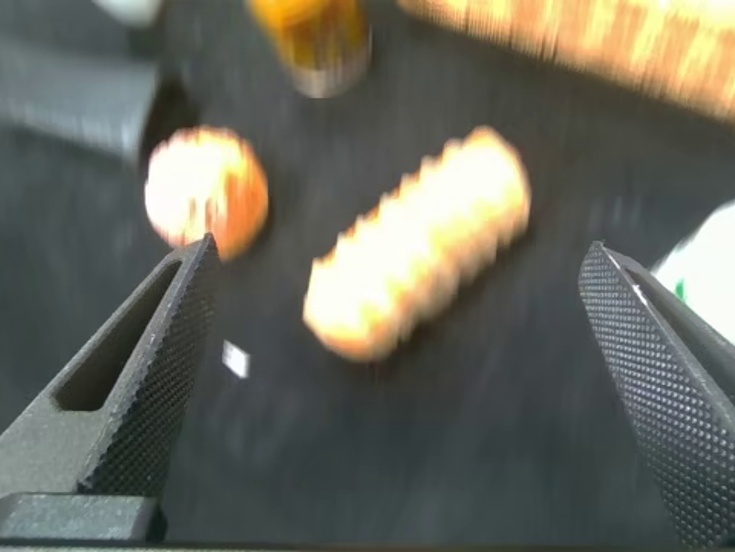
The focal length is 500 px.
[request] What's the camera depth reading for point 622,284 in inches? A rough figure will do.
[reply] 4 inches
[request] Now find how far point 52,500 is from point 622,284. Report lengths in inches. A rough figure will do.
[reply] 4 inches
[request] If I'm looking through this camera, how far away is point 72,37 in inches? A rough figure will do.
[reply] 17 inches
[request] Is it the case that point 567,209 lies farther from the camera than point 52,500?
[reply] Yes
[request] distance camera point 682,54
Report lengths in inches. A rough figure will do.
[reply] 10 inches
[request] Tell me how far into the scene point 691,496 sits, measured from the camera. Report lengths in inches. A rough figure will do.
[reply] 3 inches
